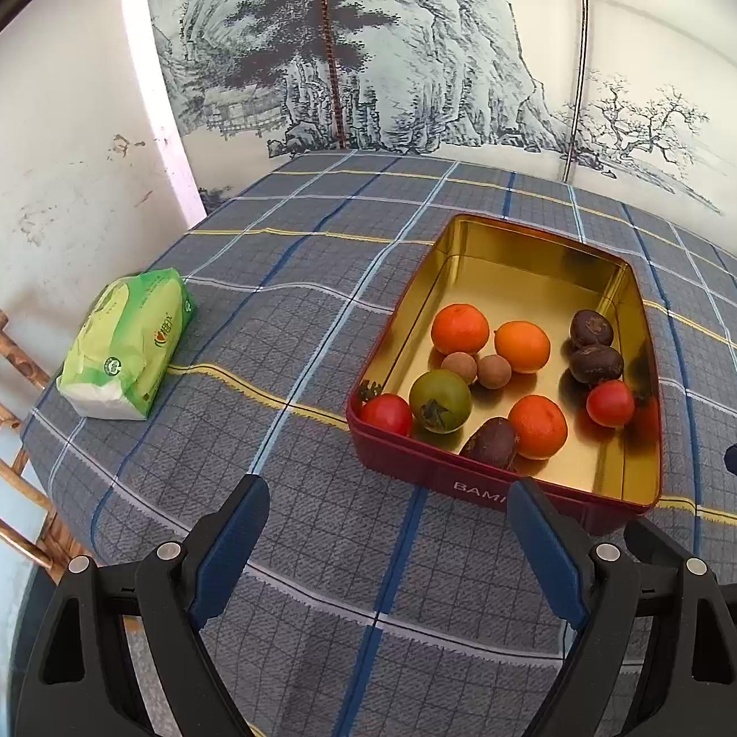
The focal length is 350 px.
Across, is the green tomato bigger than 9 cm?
No
